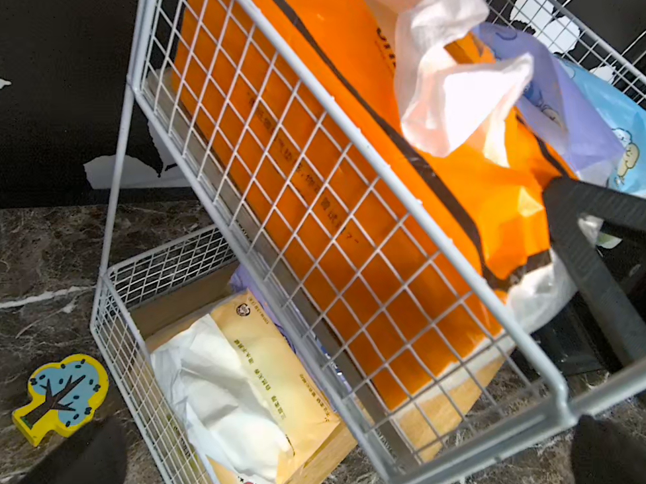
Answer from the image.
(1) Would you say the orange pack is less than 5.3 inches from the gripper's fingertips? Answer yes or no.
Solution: yes
